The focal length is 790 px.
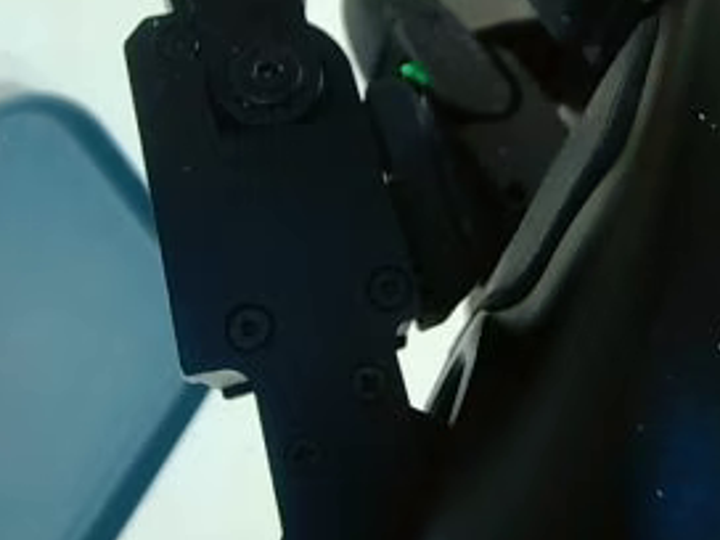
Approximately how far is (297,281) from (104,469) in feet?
1.056

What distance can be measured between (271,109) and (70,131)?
0.873ft

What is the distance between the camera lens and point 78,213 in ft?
1.082

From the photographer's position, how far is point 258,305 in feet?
0.252

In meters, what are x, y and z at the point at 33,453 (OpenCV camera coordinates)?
(-0.126, 0.070, 0.339)

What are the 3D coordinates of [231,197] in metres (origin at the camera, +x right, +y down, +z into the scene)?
(-0.012, -0.007, 0.079)

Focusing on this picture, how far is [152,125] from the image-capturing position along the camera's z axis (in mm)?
80

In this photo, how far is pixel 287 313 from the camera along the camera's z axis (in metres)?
0.077

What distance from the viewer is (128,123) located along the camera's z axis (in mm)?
348

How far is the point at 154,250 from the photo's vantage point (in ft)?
1.196

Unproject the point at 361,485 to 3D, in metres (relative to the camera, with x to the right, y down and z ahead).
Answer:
(0.000, 0.019, 0.075)

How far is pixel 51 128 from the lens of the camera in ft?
1.032

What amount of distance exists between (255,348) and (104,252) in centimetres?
28.3

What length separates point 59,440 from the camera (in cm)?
34.8

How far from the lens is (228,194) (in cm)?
7.9
